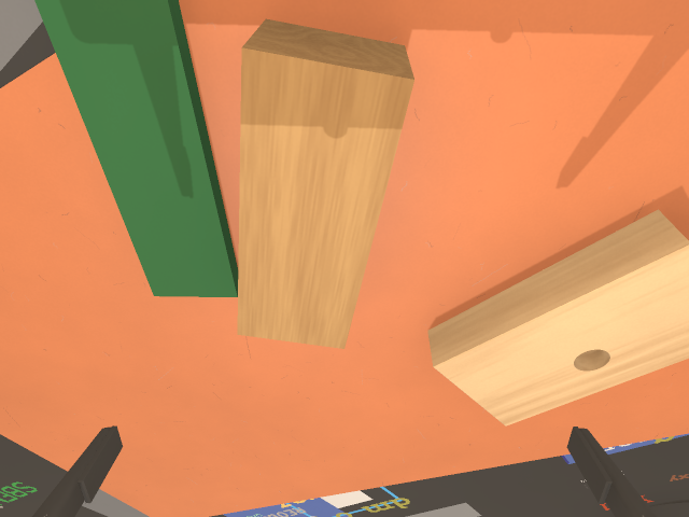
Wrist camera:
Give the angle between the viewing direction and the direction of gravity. approx. 39 degrees
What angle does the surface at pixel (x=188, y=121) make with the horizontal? approx. 1 degree
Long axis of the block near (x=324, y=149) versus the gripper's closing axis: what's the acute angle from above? approx. 81 degrees
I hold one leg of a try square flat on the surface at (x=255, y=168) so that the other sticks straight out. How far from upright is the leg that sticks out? approx. 0 degrees
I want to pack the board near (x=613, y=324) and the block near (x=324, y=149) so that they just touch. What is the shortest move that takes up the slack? approx. 4.0 cm
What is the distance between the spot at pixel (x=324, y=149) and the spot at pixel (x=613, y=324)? approx. 11.7 cm
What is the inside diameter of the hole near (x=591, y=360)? approx. 1.3 cm
